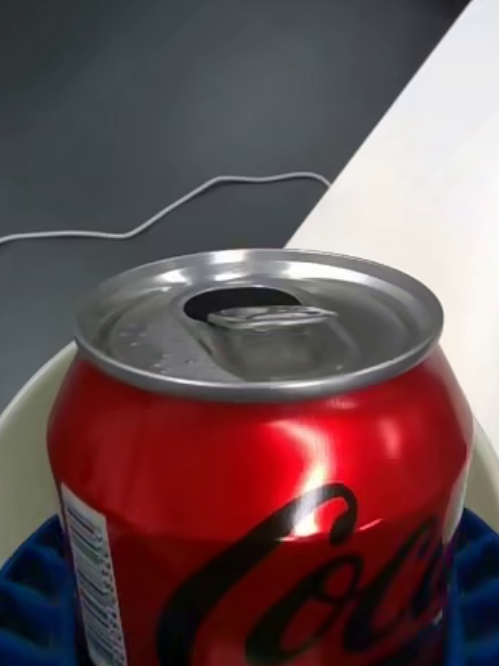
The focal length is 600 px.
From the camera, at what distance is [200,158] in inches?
54.29

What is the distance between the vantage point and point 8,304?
4.183 feet

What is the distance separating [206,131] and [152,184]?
18.7cm

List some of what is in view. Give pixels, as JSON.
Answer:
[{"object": "can", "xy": [264, 497]}]

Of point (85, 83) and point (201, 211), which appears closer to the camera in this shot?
point (201, 211)

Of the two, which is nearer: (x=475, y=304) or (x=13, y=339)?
(x=475, y=304)

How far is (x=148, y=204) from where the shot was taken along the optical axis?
1.34 meters

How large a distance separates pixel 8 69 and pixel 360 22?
883 millimetres

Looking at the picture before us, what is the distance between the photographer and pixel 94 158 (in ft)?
4.52

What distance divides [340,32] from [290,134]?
33.5cm

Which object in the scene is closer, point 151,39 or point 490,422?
point 490,422

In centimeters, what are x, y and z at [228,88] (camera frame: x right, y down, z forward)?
(-5.2, -59.2, 143.9)

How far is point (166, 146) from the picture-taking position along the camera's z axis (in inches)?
54.66

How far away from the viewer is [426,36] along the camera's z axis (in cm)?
149.4

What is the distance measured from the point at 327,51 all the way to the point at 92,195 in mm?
686

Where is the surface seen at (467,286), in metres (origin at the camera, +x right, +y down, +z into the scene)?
(0.184, -0.040, 0.503)

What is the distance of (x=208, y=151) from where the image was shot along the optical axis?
138.5 cm

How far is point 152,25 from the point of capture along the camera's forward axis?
4.916 ft
